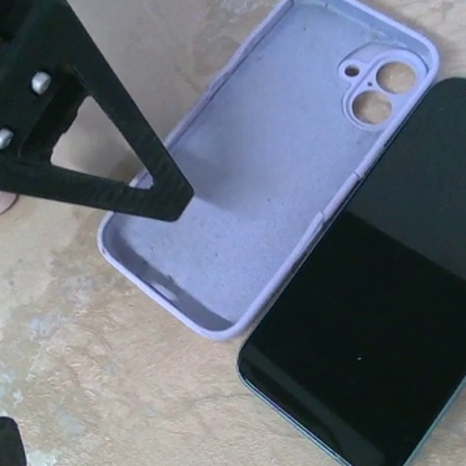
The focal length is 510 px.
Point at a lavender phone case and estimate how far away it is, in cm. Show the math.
Location: (273, 148)
Edges: (156, 299), (379, 13)
Apparent size = √((379 − 156)² + (299 − 13)²) = 363 px
True size ≈ 15.8 cm
Depth = focal length × true size / apparent size = 510 × 15.8 / 363 = 22.2 cm
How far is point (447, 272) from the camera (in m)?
0.177
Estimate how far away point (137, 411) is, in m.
0.205
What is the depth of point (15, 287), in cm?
24.7
